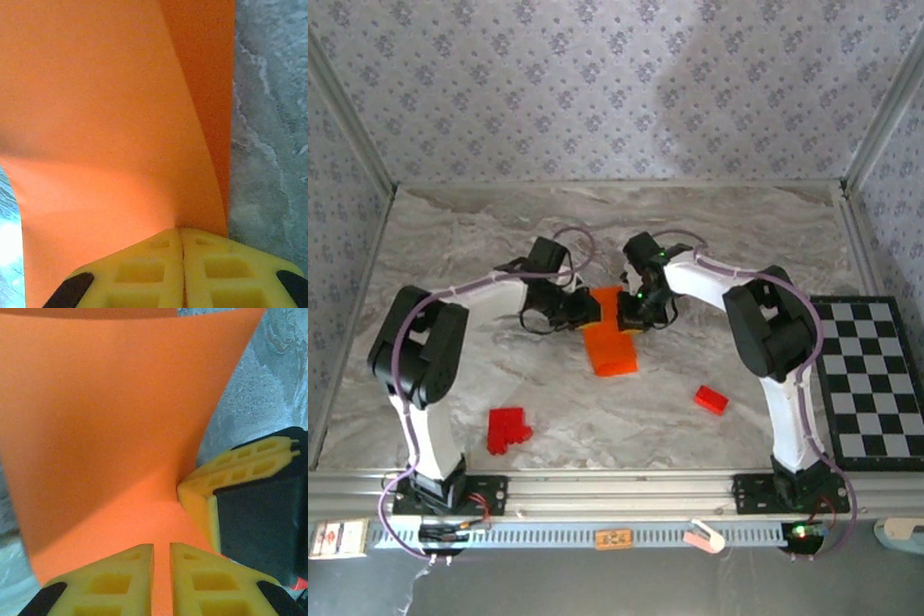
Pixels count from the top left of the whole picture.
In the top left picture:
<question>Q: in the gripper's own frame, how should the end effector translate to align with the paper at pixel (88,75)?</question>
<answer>Left by 1.1 in; up by 2.1 in.</answer>
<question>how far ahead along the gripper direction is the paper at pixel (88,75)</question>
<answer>0.4 in.</answer>
